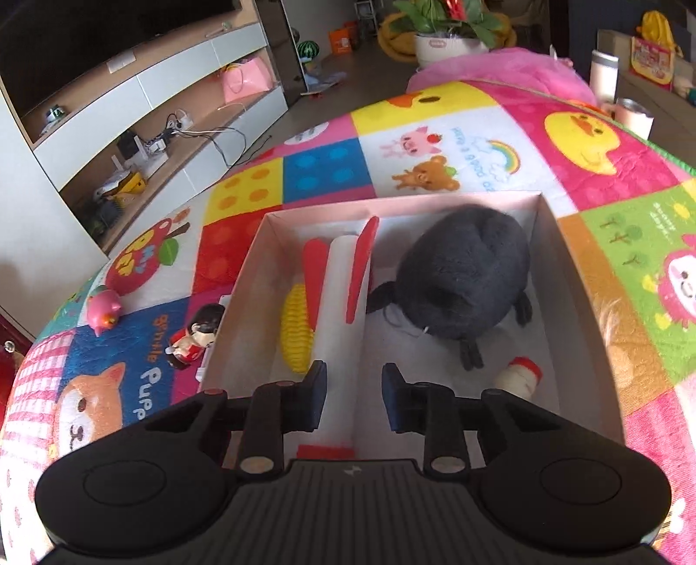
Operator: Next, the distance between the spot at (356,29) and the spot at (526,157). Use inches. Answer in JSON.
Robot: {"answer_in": 183.6}
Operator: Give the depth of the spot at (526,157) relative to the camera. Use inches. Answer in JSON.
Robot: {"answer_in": 12.0}
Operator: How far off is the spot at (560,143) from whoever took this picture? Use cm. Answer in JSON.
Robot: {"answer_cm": 29.9}
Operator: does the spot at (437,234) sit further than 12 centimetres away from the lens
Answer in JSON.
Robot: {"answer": true}
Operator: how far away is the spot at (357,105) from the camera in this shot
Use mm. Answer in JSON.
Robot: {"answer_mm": 1836}
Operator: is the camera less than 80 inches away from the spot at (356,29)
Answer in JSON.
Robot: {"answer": false}
